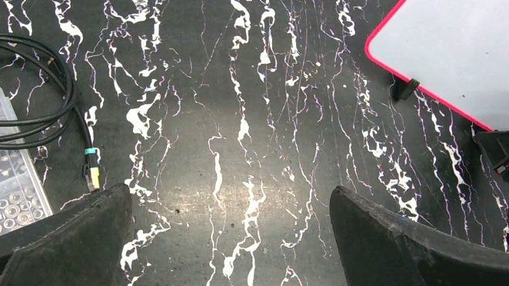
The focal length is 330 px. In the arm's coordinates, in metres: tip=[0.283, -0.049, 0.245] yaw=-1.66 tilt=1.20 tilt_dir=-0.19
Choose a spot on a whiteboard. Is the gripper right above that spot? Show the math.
Whiteboard: at (470, 35)
Where the gripper would land: (177, 229)
Offset right in the picture ≈ 0.337 m
Offset up in the picture ≈ 0.235 m
Picture right, in the arm's axes = (cos(yaw), sin(yaw)) = (cos(-1.66), sin(-1.66)) = (-0.089, -0.996)
Picture up, in the arm's axes = (-sin(yaw), cos(yaw)) = (0.996, -0.089)
Move = offset right · picture right + offset up · picture up = 0.337 · (-0.089, -0.996) + 0.235 · (0.996, -0.089) = (0.204, -0.357) m
Goal = tip + move = (0.283, -0.049) + (0.204, -0.357) = (0.487, -0.406) m
Length of the move = √(0.204² + (-0.357)²) = 0.411 m
Lined up (within 0.02 m)? 0.411 ≥ 0.02, so no
